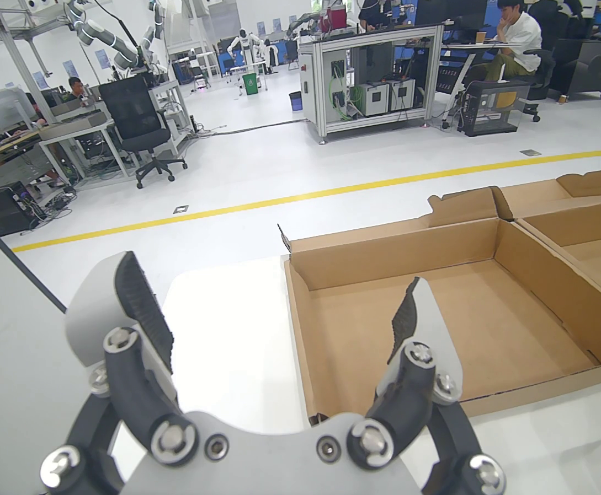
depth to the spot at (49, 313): 44.8 cm
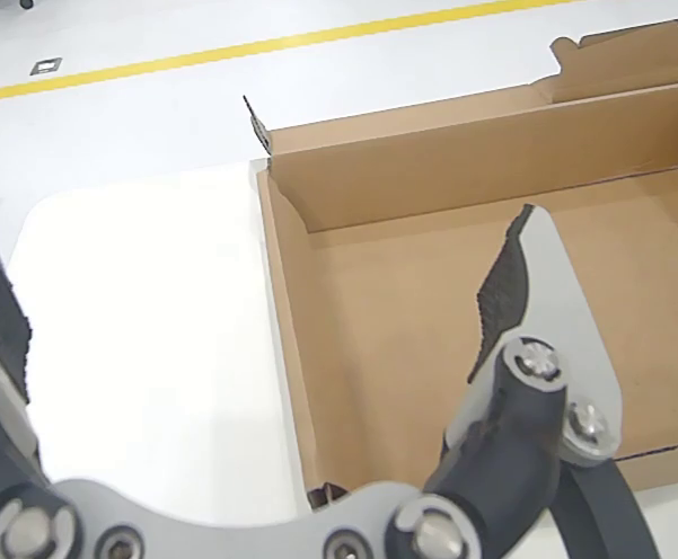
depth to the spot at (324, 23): 208.3 cm
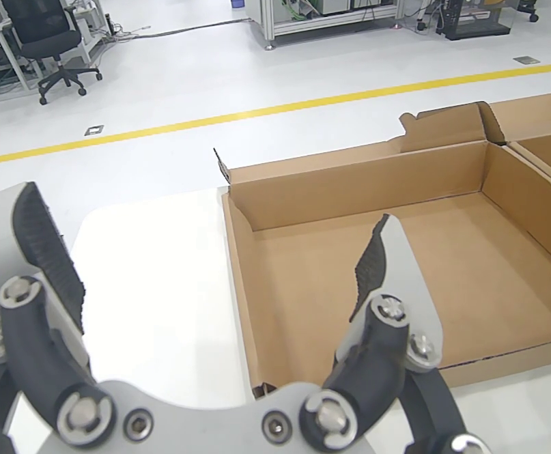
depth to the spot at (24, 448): 24.3 cm
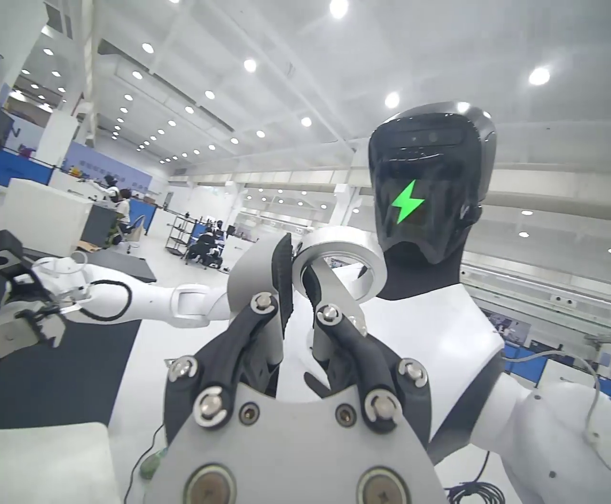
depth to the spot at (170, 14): 391.6 cm
